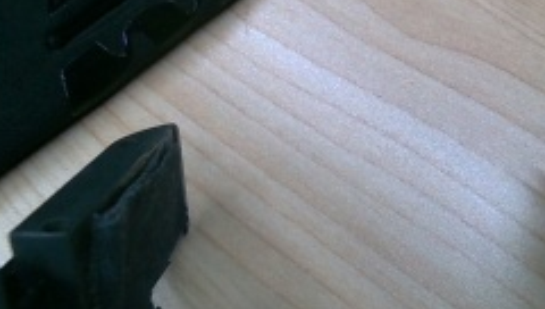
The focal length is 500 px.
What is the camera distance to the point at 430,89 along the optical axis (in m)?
0.118

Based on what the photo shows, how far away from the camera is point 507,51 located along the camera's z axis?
0.120 metres

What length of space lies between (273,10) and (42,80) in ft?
0.193

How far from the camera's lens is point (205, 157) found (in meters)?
0.118

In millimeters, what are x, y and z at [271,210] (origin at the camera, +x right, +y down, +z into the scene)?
(0, 12, 112)

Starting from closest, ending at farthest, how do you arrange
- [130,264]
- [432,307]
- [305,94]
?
[130,264], [432,307], [305,94]

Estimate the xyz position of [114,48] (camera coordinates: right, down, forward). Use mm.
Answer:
(-38, -26, 125)

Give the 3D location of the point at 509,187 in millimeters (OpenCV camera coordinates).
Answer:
(54, 8, 107)

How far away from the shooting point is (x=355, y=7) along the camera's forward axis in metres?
0.129

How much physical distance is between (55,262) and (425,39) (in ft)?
0.322

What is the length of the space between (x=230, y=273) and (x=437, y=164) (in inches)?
2.04

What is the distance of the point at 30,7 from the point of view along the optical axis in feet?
0.421

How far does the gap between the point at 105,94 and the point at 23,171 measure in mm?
25

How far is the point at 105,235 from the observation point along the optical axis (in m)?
0.066

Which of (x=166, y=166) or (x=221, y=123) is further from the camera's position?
(x=221, y=123)

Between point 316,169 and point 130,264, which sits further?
point 316,169

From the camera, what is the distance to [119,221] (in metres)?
0.068

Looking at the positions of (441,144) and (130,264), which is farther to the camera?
(441,144)

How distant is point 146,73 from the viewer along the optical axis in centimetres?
12.8

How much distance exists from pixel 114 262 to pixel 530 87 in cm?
10.2

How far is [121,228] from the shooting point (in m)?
0.068

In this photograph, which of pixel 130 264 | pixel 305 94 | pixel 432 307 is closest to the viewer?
pixel 130 264
